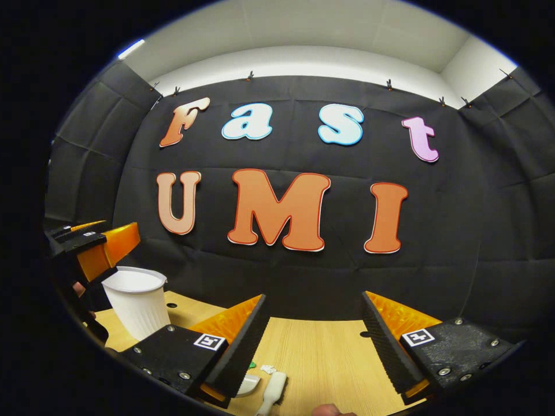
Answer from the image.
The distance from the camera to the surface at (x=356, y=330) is 60.0 cm.
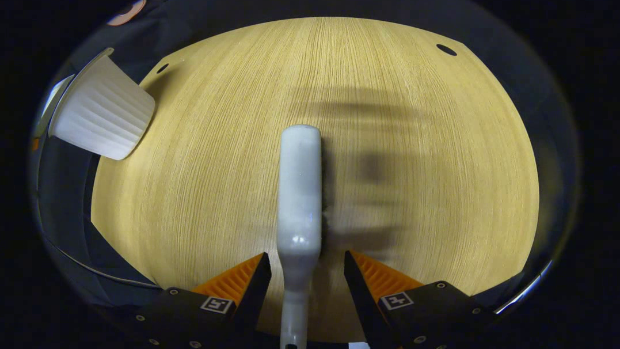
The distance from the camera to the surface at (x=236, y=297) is 7.5 cm.
